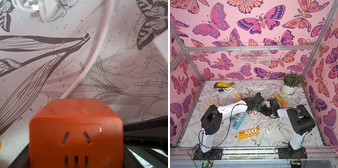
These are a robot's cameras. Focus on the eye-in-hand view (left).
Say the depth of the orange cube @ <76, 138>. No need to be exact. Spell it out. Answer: seven centimetres
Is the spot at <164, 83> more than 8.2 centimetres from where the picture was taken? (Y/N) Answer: Y
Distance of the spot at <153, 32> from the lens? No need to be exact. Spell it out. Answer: seventeen centimetres
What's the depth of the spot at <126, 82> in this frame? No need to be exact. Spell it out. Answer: seventeen centimetres
